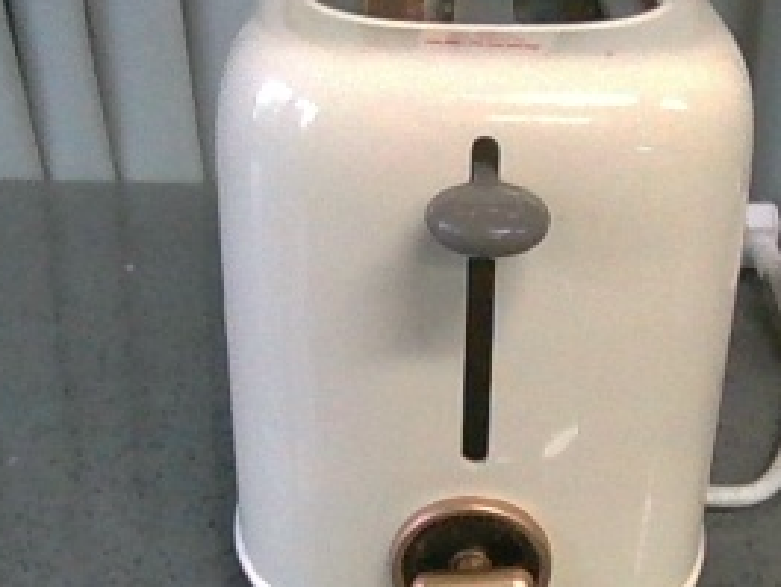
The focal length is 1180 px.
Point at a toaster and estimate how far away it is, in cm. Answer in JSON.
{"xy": [481, 202], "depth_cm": 22.7}
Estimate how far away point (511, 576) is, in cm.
28.3
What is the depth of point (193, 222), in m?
0.596
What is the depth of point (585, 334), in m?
0.263
